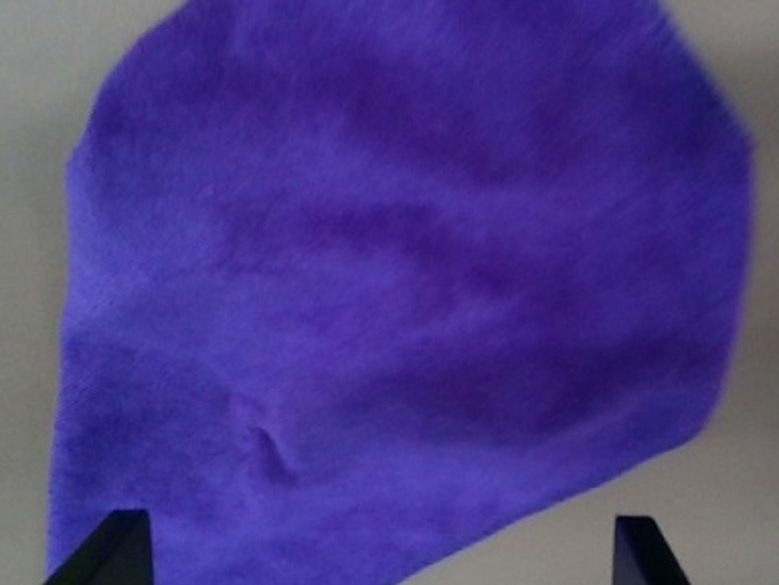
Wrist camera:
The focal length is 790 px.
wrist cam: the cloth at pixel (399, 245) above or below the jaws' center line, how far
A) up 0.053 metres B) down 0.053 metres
A)
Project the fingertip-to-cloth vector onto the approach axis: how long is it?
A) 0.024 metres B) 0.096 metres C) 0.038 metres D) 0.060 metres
D)
